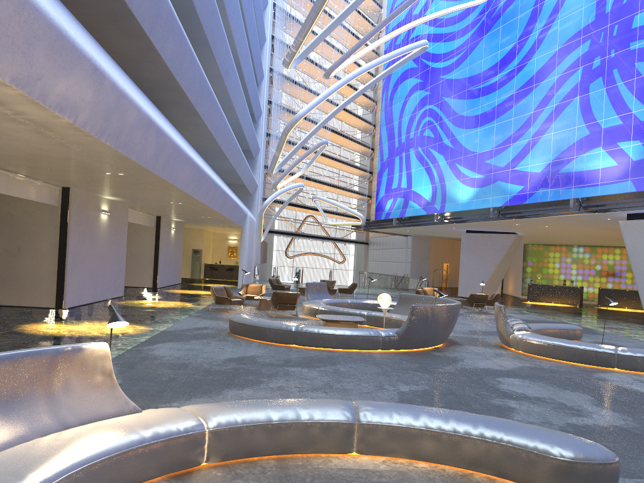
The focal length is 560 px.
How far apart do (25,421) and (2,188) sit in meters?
10.4

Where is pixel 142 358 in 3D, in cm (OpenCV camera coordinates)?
(-297, 161, 921)

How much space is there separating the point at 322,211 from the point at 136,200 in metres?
22.5

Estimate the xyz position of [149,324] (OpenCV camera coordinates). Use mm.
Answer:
(-4165, 1551, 13449)

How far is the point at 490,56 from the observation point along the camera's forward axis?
29755mm

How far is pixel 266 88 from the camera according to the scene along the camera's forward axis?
42.4 meters

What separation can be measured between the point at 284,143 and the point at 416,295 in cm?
1243

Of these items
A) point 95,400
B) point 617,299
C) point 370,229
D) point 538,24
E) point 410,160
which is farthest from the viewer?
point 370,229

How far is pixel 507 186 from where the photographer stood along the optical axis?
27.8 meters

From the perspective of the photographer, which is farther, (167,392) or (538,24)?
(538,24)

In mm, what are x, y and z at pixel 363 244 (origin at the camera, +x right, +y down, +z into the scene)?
(4605, -1742, 62306)

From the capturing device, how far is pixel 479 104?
30.4 m

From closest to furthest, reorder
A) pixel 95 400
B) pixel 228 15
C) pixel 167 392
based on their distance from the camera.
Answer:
pixel 95 400, pixel 167 392, pixel 228 15

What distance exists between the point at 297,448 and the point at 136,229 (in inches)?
919

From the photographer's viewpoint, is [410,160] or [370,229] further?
[370,229]

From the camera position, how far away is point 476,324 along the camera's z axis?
58.3 feet

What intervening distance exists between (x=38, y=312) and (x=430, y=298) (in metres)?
10.3

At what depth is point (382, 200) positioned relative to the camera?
41.1 m

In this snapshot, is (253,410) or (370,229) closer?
(253,410)

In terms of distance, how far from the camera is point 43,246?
15668 mm

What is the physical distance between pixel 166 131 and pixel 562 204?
16.7 metres

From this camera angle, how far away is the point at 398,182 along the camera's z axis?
3885 centimetres

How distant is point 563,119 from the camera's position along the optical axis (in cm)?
2452
